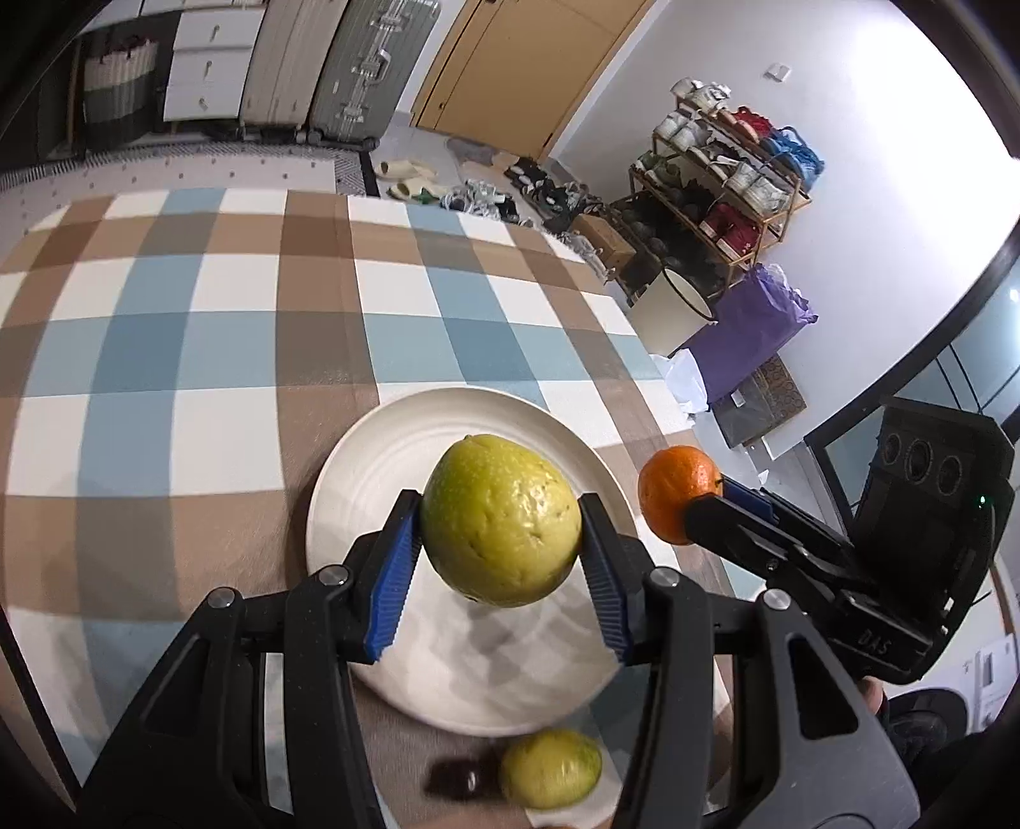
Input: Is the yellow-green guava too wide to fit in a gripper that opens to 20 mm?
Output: yes
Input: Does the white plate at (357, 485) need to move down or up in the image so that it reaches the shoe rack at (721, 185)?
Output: up
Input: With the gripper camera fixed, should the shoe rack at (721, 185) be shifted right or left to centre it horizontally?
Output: left
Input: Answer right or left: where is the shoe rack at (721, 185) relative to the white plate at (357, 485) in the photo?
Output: right
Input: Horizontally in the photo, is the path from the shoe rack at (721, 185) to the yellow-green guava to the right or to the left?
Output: left
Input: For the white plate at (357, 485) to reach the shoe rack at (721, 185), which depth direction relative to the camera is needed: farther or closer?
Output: farther
